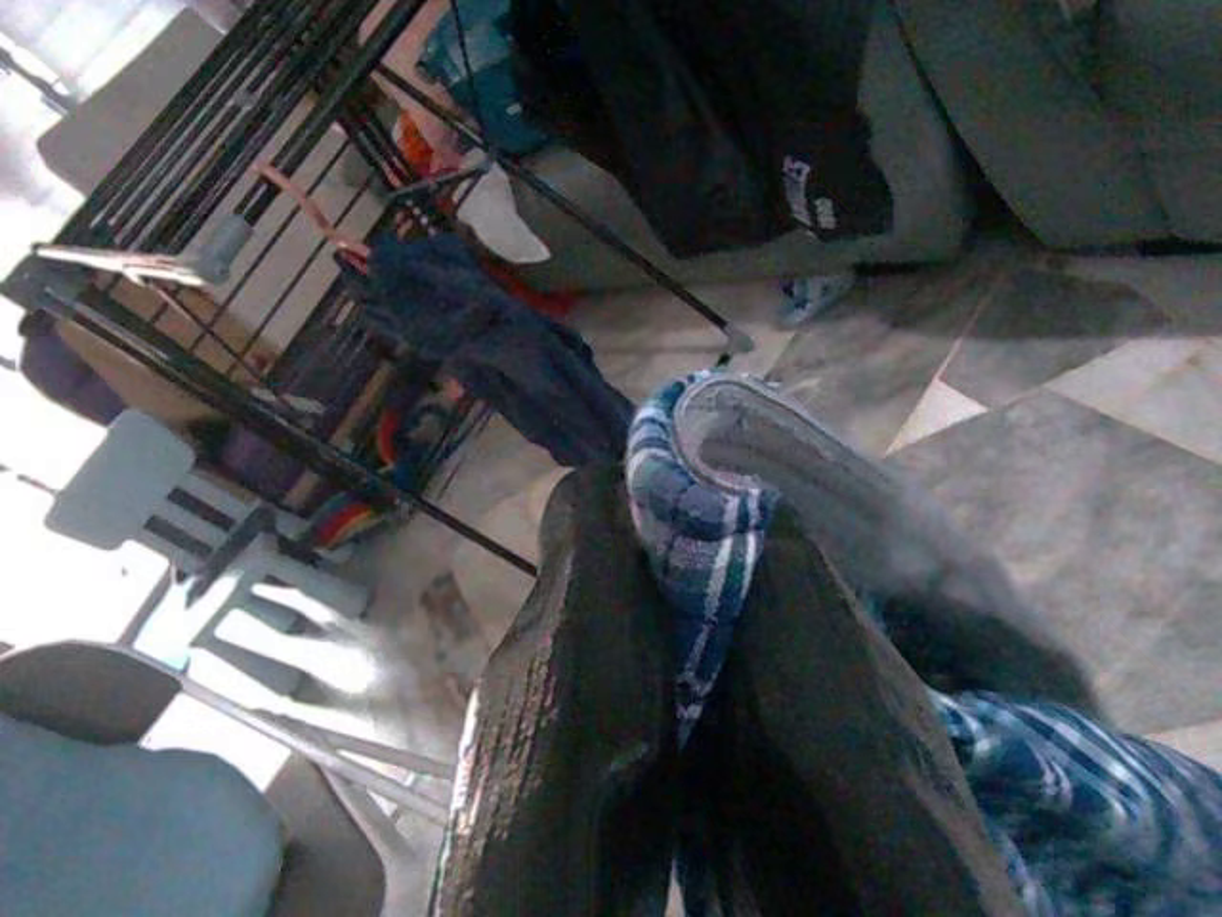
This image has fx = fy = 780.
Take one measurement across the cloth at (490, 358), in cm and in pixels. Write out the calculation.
Real span ≈ 8.9 cm
Edge pixels: (466, 390), (528, 310)
Span in the image = √((528 - 466)² + (390 - 310)²) = 101 px
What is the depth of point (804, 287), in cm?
128.5
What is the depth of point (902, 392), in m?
1.099
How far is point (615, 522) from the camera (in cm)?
7.2
